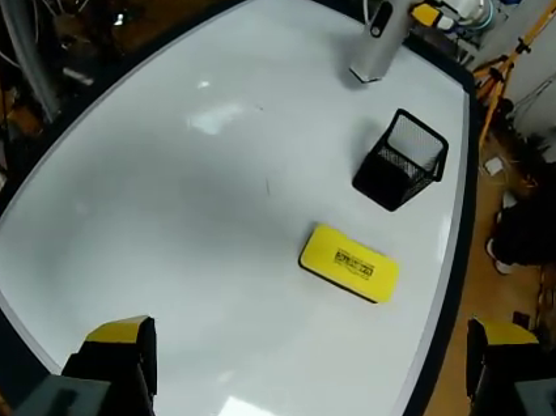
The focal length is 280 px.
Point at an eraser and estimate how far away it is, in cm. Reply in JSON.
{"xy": [351, 262], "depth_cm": 29.3}
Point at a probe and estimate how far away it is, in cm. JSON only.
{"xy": [377, 41], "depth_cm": 32.2}
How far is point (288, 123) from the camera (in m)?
0.38
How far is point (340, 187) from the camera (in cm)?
35.7
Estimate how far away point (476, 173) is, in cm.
45.9
